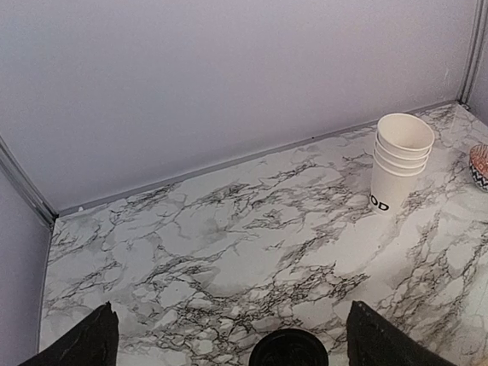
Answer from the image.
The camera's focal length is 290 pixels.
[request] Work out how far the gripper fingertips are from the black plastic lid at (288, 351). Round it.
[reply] It's 27 centimeters.
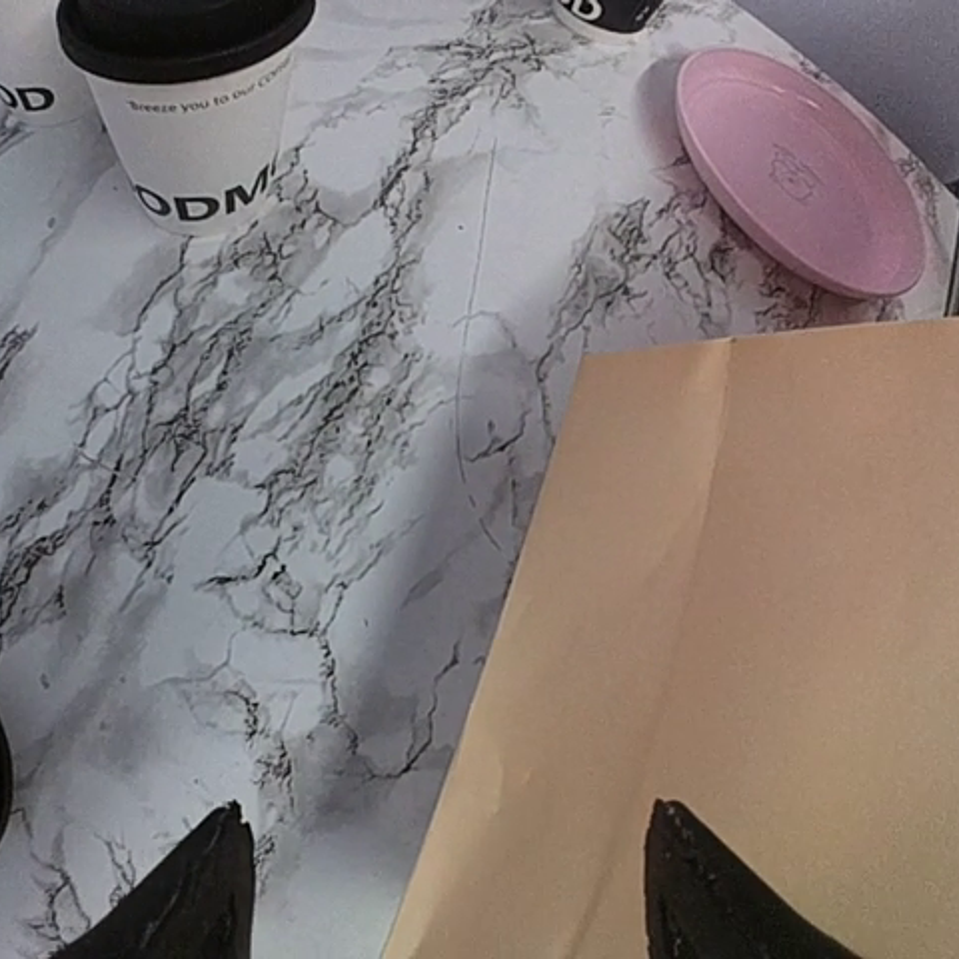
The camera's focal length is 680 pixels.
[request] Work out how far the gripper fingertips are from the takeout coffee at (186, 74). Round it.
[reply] It's 21 centimeters.
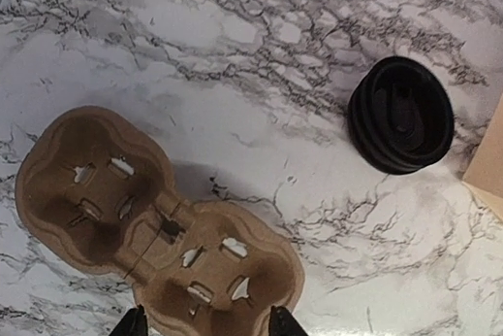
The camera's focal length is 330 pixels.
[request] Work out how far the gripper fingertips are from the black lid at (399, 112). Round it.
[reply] It's 23 centimeters.
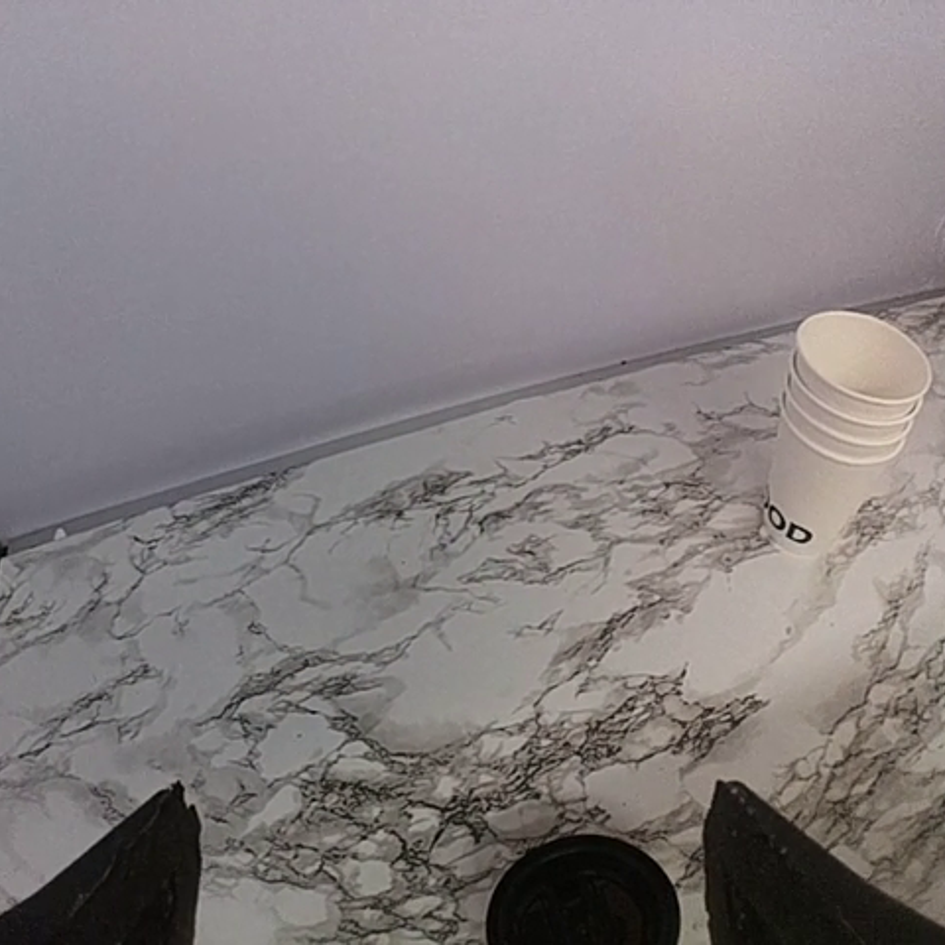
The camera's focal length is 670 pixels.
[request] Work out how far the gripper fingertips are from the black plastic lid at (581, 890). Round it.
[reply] It's 25 centimeters.
